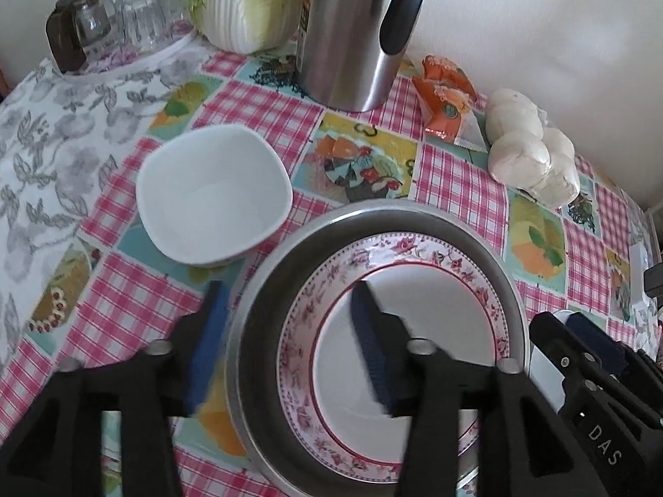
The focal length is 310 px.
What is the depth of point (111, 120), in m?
0.322
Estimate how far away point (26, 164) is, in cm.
28.4
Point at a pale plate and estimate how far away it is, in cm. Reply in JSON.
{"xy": [421, 280], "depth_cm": 22.5}
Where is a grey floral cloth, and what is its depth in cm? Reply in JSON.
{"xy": [21, 209], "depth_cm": 25.8}
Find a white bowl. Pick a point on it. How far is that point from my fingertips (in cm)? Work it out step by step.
Where the fingertips would meet: pixel (286, 289), depth: about 13.1 cm
White bowl: pixel (212, 192), depth: about 27.9 cm
Forward = object depth - fingertip depth = 27.9 - 13.1 = 14.8 cm
Right of the fingertips: about -6.7 cm
Down from the fingertips: about -4.9 cm
Distance = sqrt(forward^2 + right^2 + down^2) = sqrt(14.8^2 + (-6.7)^2 + (-4.9)^2) = 17.0 cm
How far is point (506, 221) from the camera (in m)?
0.294
